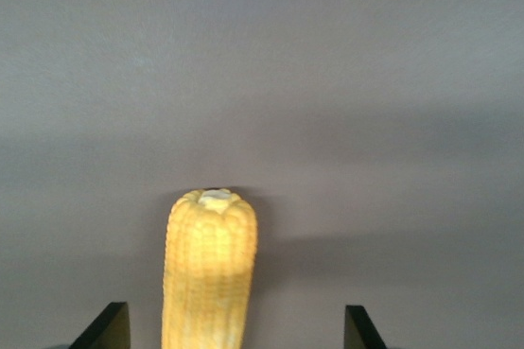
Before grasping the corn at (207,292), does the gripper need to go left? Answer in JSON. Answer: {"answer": true}
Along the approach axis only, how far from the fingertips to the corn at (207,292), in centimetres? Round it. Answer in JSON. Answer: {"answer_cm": 3}
